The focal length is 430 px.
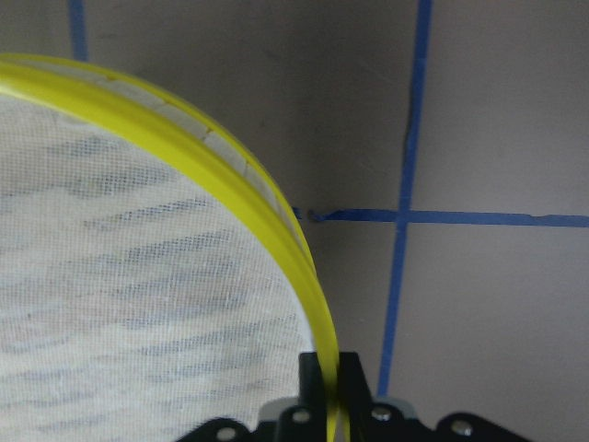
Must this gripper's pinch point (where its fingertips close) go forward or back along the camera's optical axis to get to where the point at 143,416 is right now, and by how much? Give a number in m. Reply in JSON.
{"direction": "forward", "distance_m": 0.024}

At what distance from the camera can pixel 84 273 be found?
0.163 metres

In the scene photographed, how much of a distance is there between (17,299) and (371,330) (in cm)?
27.7

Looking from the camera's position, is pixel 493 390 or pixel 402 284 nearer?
pixel 402 284

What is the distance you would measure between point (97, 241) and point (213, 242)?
1.70 inches

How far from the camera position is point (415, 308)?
0.368 meters

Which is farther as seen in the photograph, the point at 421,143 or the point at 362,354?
the point at 362,354

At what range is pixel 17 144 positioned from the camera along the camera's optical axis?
0.141 meters

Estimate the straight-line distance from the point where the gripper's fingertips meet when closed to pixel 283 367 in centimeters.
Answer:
2.3

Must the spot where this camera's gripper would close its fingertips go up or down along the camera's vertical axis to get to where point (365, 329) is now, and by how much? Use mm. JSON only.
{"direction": "down", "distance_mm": 37}

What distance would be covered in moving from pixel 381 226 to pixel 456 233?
0.210ft

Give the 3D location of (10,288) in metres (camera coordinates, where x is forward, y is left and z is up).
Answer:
(0.162, 0.111, -0.027)

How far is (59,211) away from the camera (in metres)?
0.153

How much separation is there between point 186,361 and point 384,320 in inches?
8.99

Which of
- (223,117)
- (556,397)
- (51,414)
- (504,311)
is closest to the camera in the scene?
(51,414)

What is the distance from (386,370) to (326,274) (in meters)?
0.110

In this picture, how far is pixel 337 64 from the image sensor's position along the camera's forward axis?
12.12 inches

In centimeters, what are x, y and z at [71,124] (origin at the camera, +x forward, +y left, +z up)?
(13.9, 7.5, 3.1)

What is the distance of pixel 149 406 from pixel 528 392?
14.33 inches

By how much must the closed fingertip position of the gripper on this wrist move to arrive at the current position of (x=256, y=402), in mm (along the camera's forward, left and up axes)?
(24, 30, -20)

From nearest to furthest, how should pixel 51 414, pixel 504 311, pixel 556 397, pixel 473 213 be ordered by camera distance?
pixel 51 414
pixel 473 213
pixel 504 311
pixel 556 397

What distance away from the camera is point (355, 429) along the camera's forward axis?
118 millimetres

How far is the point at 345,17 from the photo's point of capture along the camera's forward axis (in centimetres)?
29.9

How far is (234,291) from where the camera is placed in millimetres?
166

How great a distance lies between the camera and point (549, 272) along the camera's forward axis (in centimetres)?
36.7

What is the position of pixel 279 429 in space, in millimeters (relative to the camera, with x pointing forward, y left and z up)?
(108, 5, -54)

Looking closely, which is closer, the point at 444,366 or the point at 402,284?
the point at 402,284
